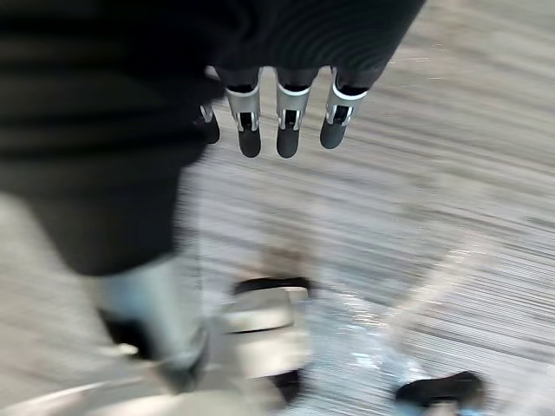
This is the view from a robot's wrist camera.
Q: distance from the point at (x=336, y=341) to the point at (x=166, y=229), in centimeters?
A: approx. 57.0 cm
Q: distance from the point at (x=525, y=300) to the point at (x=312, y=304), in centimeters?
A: approx. 47.4 cm
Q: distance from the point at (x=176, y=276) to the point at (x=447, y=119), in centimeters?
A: approx. 63.8 cm
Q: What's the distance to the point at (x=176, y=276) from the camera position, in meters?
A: approx. 0.166 m
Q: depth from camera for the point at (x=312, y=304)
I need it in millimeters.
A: approx. 586 mm
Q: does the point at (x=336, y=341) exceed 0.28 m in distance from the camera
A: yep
